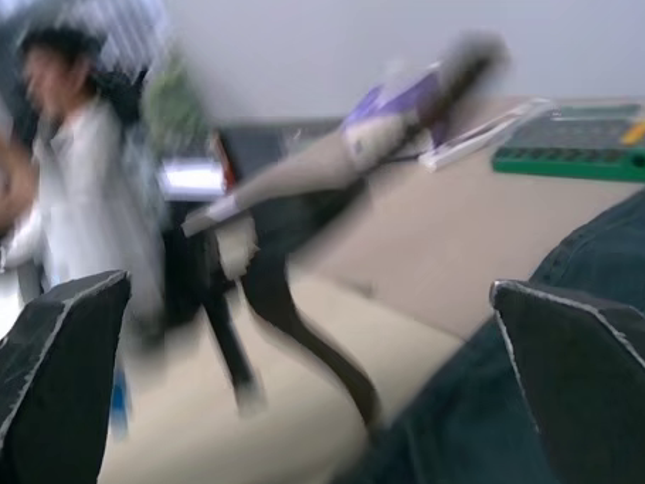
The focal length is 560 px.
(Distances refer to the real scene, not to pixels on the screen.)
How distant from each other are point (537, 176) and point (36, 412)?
499mm

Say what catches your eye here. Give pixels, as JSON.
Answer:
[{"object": "person", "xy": [88, 186]}]

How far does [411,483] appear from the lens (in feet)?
0.865

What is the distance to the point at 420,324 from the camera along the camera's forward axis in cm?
37.0

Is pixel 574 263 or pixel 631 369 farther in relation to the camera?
pixel 574 263

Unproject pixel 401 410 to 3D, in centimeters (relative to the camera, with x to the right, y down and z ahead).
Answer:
(4.2, 8.9, 29.9)

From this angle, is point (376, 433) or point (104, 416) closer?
point (104, 416)

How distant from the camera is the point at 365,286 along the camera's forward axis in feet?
1.395

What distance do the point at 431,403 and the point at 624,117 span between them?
0.353m

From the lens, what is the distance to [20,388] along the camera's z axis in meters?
0.061

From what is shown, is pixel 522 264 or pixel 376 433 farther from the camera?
pixel 522 264

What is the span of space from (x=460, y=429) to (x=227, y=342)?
127mm

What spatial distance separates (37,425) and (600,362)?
7.2 cm

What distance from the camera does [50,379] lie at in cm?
6.6

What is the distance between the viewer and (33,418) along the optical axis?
6.2 centimetres

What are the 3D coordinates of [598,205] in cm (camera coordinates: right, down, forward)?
(20.8, -2.8, 43.3)

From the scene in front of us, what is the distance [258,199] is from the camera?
20.4cm

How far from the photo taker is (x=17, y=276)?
0.215m
